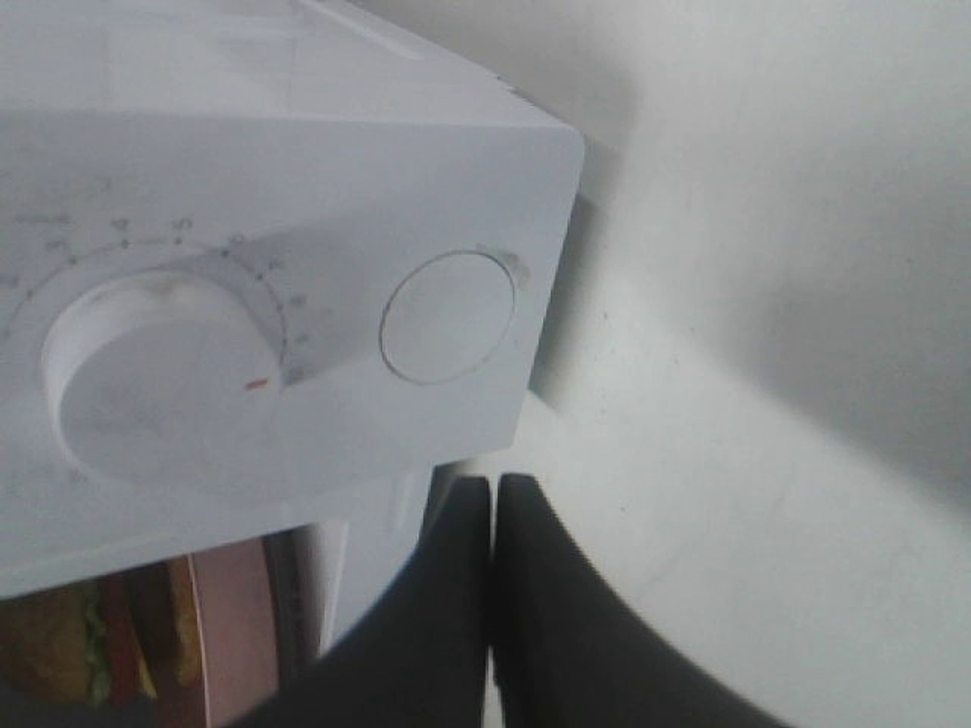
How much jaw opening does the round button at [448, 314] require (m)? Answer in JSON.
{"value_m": 0.036}

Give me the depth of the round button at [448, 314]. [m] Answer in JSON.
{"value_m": 0.177}

